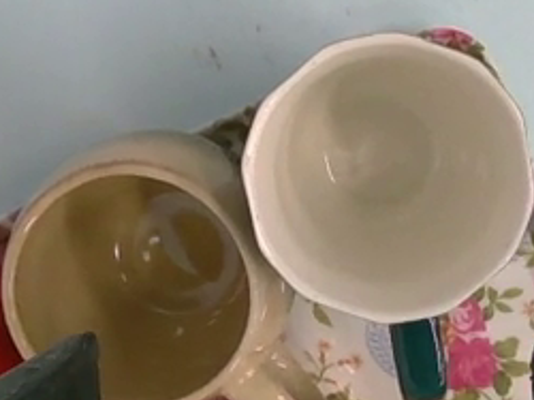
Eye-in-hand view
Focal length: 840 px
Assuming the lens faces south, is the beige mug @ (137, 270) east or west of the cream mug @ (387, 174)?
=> East.
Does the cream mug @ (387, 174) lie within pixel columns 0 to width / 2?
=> No.
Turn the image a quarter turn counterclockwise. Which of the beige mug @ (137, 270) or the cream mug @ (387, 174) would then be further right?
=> The beige mug.
